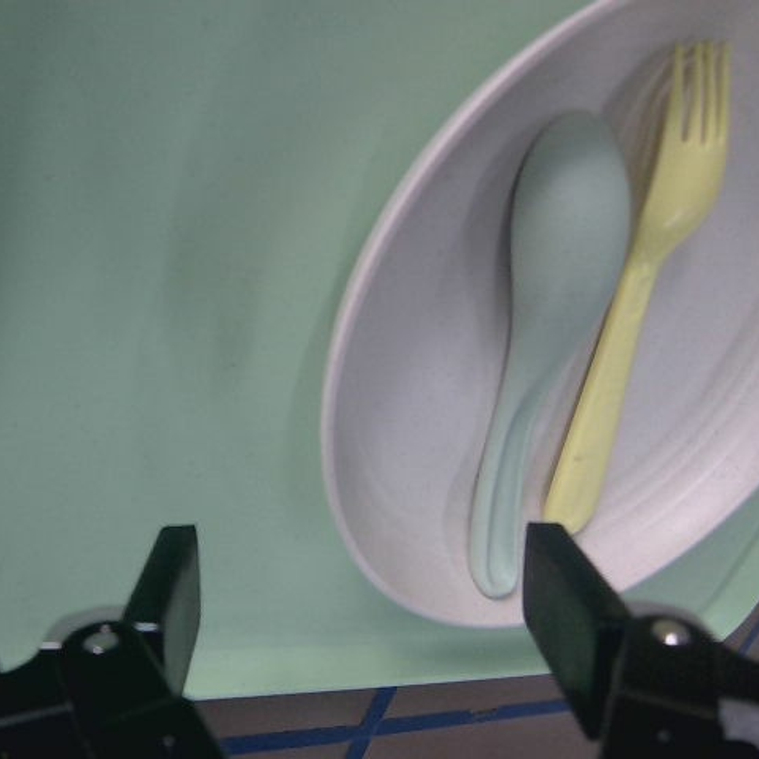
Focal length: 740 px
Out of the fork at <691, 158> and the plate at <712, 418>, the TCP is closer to the fork.
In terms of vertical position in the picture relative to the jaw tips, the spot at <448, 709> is further down.
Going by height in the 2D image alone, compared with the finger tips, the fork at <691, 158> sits higher.
